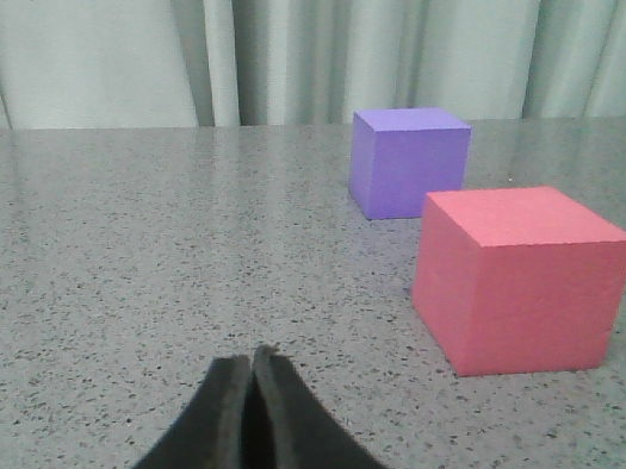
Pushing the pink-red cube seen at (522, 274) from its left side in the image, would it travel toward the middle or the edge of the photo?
the edge
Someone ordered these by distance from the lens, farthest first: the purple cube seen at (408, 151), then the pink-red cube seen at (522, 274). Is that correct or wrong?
correct
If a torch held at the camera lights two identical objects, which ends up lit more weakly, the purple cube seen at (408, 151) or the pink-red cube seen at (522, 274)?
the purple cube
